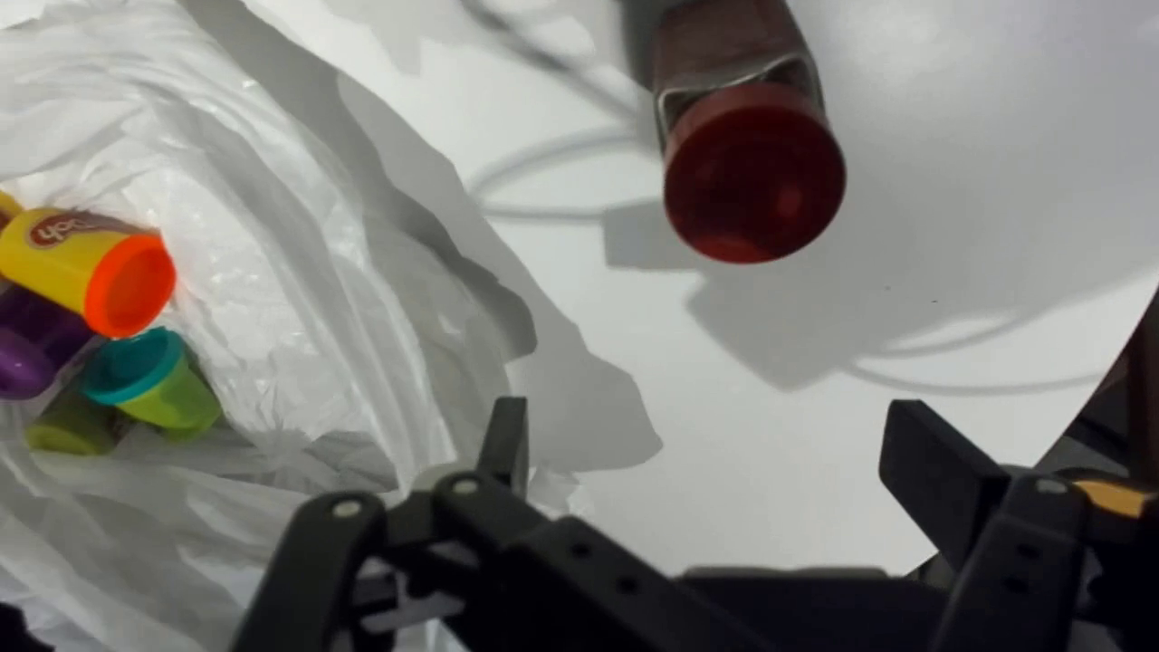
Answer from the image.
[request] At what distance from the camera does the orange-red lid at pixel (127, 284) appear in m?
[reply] approximately 0.307 metres
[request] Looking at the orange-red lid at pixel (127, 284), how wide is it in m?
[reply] approximately 0.047 metres
